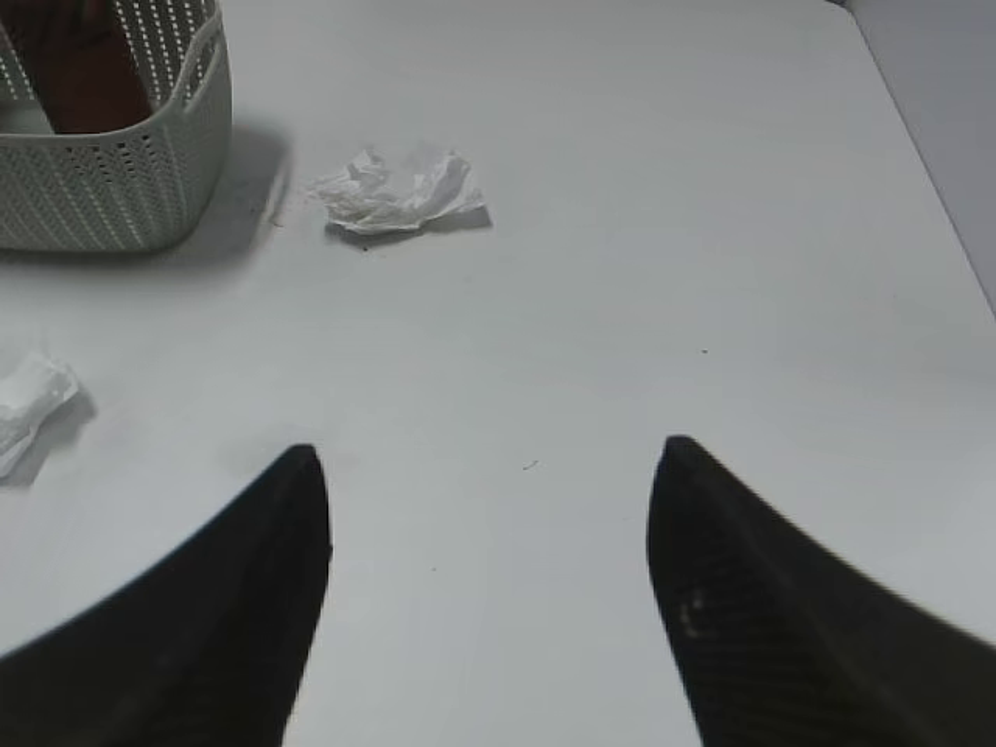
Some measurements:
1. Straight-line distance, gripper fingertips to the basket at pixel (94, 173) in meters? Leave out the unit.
0.324
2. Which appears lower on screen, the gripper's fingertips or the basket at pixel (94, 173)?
the gripper's fingertips
